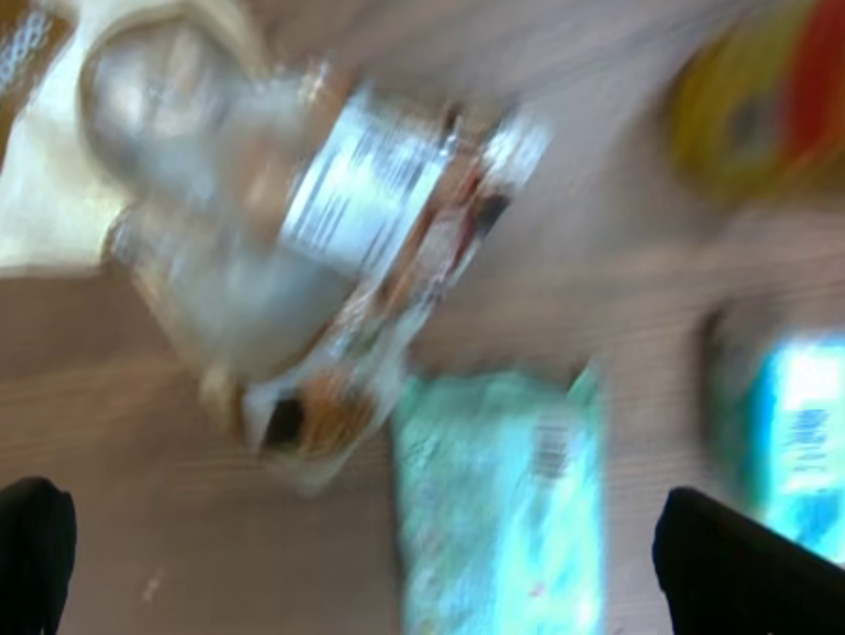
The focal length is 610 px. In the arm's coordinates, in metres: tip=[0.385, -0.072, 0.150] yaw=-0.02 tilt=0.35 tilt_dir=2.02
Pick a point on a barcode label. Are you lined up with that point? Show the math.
Barcode label: pixel (370, 177)
Spot straight below the gripper: (413, 346)
Offset right in the picture ≈ -0.015 m
Offset up in the picture ≈ 0.057 m
Picture right, in the arm's axes = (cos(yaw), sin(yaw)) = (cos(-0.02), sin(-0.02)) = (1.000, -0.020)
Picture up, in the arm's axes = (-sin(yaw), cos(yaw)) = (0.020, 1.000)
Move = offset right × picture right + offset up × picture up = -0.015 × (1.000, -0.020) + 0.057 × (0.020, 1.000) = (-0.014, 0.057) m
Goal = tip + move = (0.385, -0.072) + (-0.014, 0.057) = (0.371, -0.015) m
Length of the move = √((-0.014)² + 0.057²) = 0.059 m
Lined up (within 0.02 m)? 0.059 ≥ 0.02, so no
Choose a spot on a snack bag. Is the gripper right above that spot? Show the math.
Snack bag: pixel (291, 192)
Spot straight below the gripper: (413, 346)
Offset right in the picture ≈ -0.043 m
Offset up in the picture ≈ 0.052 m
Picture right, in the arm's axes = (cos(yaw), sin(yaw)) = (cos(-0.02), sin(-0.02)) = (1.000, -0.020)
Picture up, in the arm's axes = (-sin(yaw), cos(yaw)) = (0.020, 1.000)
Move = offset right × picture right + offset up × picture up = -0.043 × (1.000, -0.020) + 0.052 × (0.020, 1.000) = (-0.042, 0.053) m
Goal = tip + move = (0.385, -0.072) + (-0.042, 0.053) = (0.343, -0.019) m
Length of the move = √((-0.042)² + 0.053²) = 0.068 m
Lined up (within 0.02 m)? 0.068 ≥ 0.02, so no
